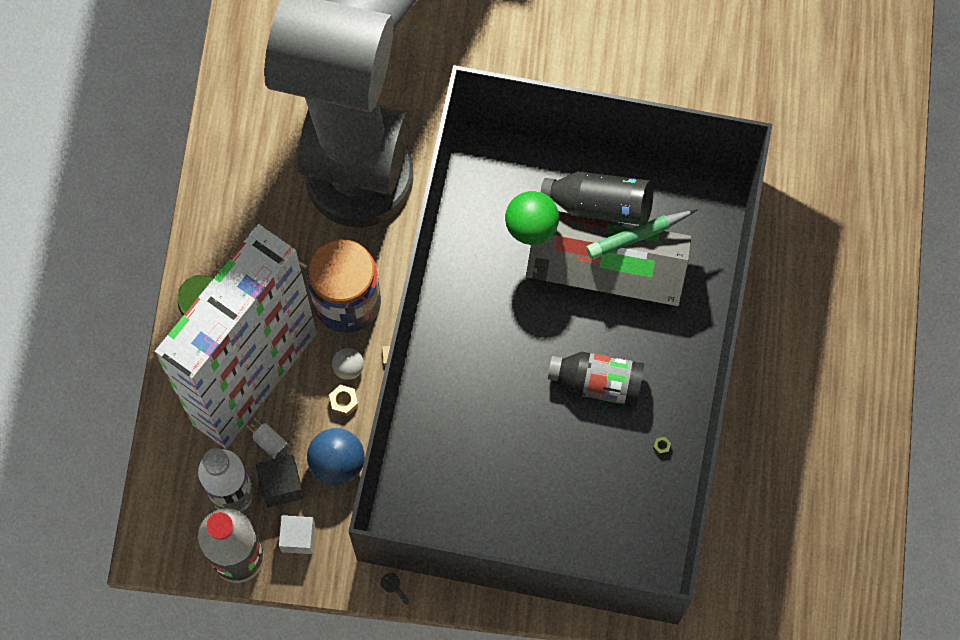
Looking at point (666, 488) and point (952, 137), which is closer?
point (666, 488)

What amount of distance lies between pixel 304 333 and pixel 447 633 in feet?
2.834

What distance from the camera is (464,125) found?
2.628 metres

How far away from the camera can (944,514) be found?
3.243 metres

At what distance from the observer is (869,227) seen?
101.82 inches

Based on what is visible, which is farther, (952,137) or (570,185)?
(952,137)

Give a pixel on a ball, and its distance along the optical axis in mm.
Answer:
(347,363), 2488 mm

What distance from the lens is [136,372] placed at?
3.319m

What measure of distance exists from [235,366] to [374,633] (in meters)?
0.984

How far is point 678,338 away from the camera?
8.320 ft

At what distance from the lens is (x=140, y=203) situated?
3412 millimetres

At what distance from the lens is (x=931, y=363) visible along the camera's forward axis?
3323 millimetres

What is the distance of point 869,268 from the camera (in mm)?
2569

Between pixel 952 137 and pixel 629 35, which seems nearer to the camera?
pixel 629 35

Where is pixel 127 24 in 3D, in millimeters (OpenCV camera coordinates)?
(-622, -522, 3518)

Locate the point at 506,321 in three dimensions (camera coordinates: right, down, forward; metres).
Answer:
(0.034, 0.002, 2.543)

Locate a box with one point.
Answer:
(614, 270)

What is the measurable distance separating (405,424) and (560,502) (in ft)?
0.714

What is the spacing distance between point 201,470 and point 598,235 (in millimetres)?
572
